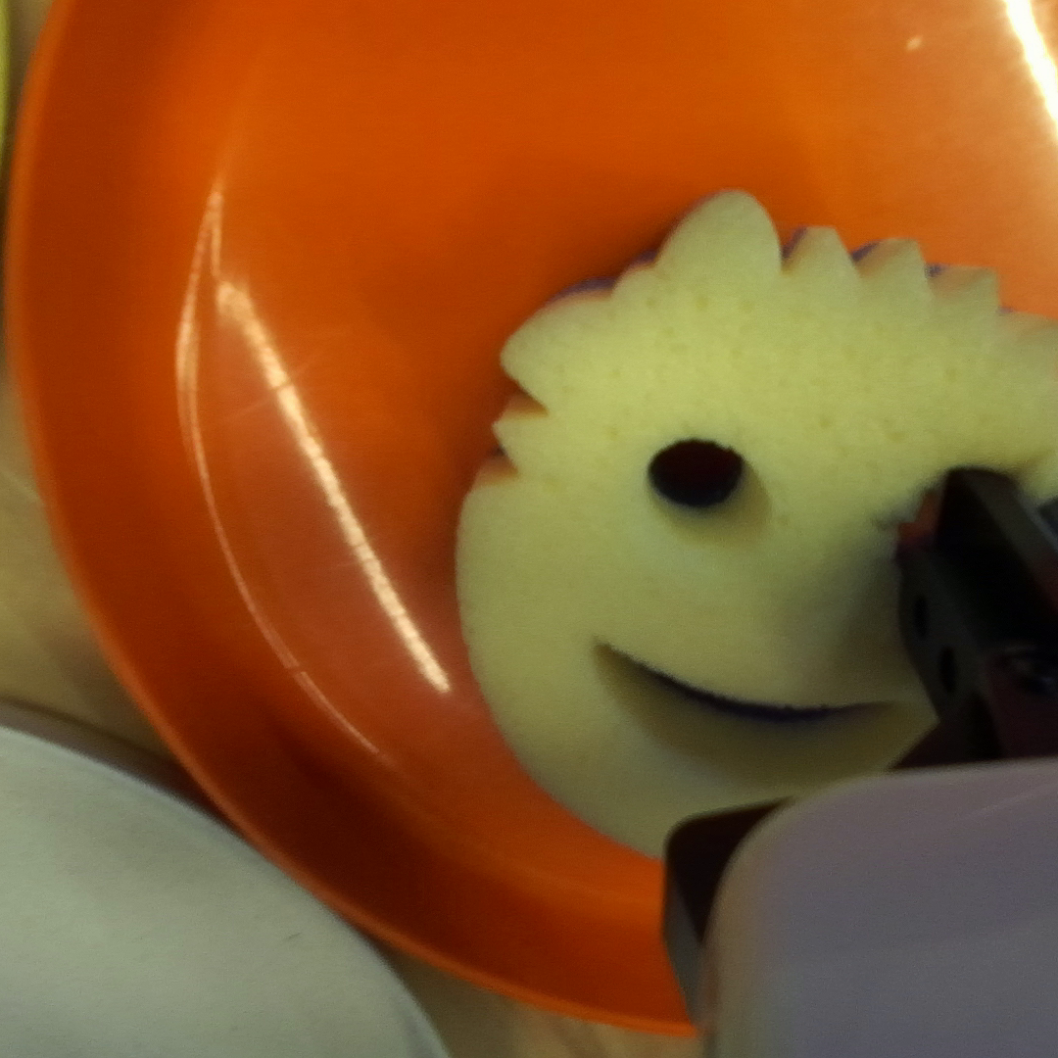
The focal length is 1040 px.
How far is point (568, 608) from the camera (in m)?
0.160
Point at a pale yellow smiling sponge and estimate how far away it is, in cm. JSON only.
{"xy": [850, 368], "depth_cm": 14.1}
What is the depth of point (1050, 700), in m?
0.107
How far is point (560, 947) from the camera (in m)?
0.210
